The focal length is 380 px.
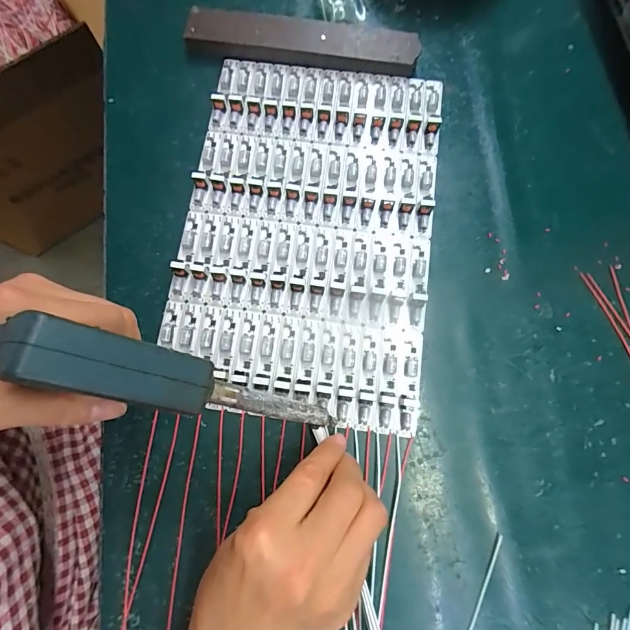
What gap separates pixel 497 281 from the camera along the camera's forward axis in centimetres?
29.0

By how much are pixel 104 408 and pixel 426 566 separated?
0.223m

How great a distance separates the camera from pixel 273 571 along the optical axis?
17.4 centimetres

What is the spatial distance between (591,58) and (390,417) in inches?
14.08

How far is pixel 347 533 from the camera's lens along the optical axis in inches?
7.68

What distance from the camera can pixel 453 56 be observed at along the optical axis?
33.4 cm

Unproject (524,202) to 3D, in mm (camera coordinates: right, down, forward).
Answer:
(168, -90, 302)

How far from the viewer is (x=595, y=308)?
28.3 cm

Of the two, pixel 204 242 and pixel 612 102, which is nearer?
pixel 204 242

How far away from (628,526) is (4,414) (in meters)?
0.376

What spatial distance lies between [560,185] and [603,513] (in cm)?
24.3

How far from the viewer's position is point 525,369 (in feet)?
0.903

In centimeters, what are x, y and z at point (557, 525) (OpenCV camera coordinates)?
(16.2, 14.0, 25.2)

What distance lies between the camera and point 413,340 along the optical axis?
27.8cm

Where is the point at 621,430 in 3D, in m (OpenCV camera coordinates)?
(0.215, 0.081, 0.265)

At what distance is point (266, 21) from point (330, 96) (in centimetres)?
8.7

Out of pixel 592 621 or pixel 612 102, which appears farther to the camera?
pixel 612 102

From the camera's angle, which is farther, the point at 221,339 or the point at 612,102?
the point at 612,102

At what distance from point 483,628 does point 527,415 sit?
137mm

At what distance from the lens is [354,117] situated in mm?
310

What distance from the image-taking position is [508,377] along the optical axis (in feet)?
0.899
